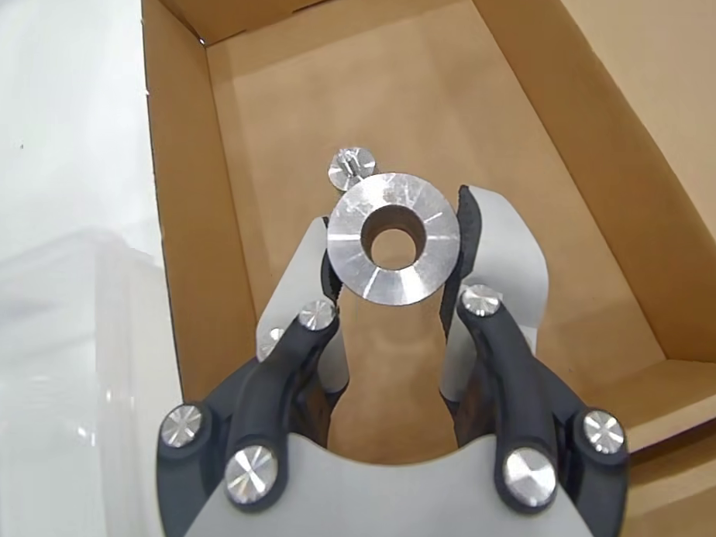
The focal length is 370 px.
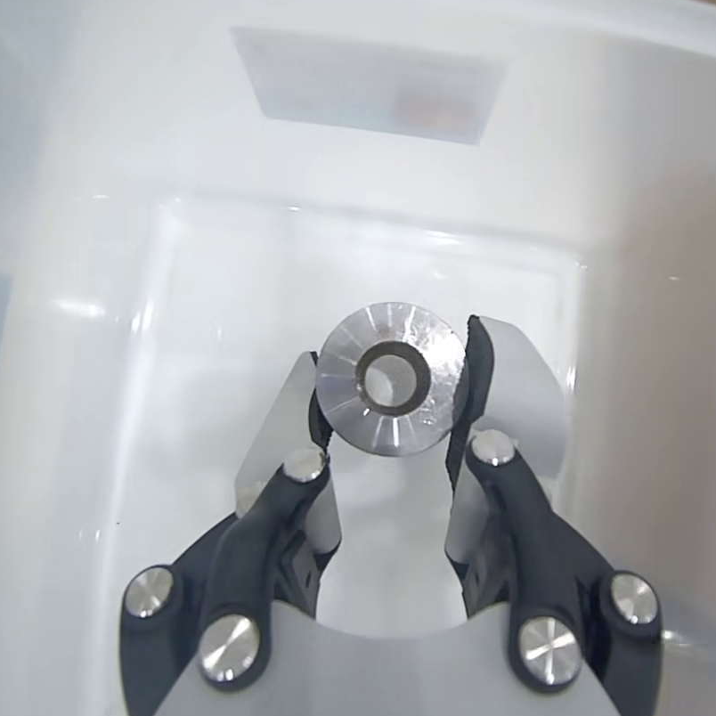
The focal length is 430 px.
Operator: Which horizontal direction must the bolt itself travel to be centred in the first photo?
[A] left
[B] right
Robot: [B]
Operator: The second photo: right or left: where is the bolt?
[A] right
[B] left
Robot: [A]
